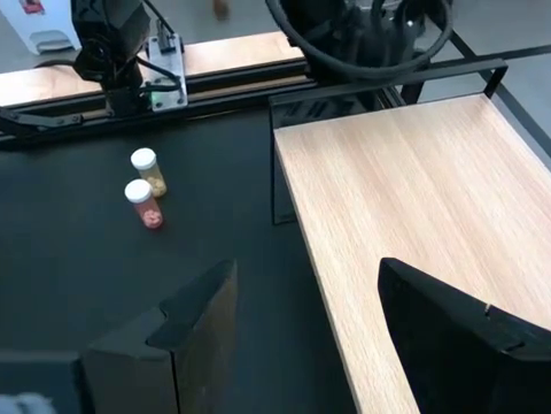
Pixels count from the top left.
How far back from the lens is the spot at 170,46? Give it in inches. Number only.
23.7
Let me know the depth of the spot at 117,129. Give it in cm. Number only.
52.7
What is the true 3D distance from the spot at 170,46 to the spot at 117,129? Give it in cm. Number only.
17.7
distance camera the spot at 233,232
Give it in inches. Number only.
17.0
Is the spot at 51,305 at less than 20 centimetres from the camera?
Nope
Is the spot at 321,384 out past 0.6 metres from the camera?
Nope
